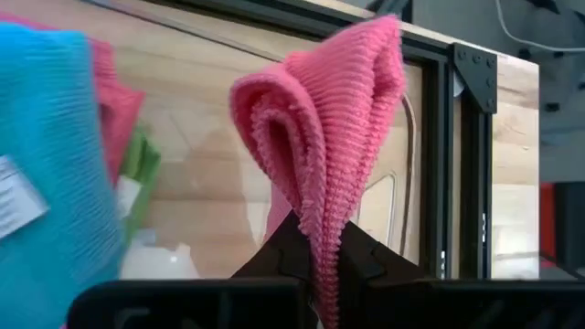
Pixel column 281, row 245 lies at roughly 7.3 cm from the camera.
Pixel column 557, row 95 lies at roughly 147.8 cm from the camera.
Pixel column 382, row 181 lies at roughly 26.6 cm from the camera.
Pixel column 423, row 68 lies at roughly 28.7 cm from the camera.
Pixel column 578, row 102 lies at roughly 153.3 cm from the camera.
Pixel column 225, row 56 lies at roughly 21.8 cm from the camera.
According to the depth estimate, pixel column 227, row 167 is 21.5 cm from the camera.
